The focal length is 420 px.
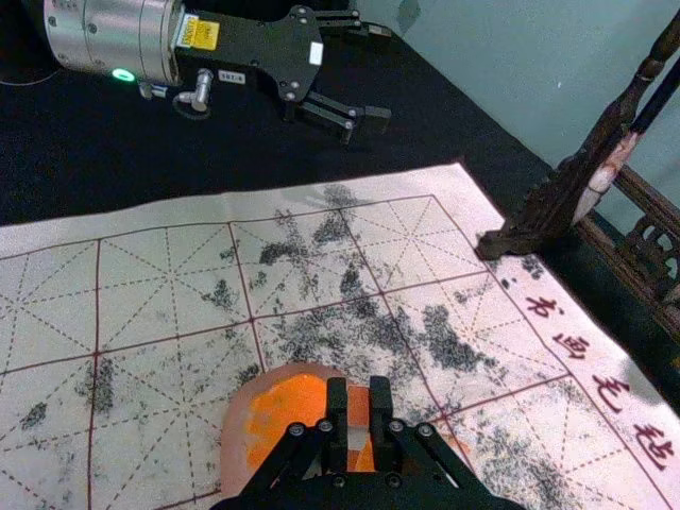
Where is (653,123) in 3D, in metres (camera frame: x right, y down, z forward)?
(0.274, -0.114, 0.359)

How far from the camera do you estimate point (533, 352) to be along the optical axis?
29.4 cm

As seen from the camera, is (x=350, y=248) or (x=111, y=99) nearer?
(x=350, y=248)

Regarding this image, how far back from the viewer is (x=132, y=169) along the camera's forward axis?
1.271ft

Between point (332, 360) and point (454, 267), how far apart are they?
13.5cm

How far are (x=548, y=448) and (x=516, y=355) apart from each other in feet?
0.208

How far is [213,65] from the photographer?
275 mm

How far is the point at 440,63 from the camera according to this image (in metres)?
0.618

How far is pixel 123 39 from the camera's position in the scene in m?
0.261

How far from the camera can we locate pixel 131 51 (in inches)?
10.44

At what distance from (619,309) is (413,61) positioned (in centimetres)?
47.0

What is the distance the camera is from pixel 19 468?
0.215 meters

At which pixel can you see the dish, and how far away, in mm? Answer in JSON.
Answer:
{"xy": [236, 430], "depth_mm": 228}

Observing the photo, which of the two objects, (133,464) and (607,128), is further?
(607,128)

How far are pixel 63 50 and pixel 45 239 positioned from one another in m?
0.140

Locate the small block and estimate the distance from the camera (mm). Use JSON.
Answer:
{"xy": [358, 405], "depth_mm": 151}

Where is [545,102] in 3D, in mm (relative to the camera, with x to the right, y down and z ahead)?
(229, -168, 457)

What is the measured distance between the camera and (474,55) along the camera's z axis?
1.804 feet
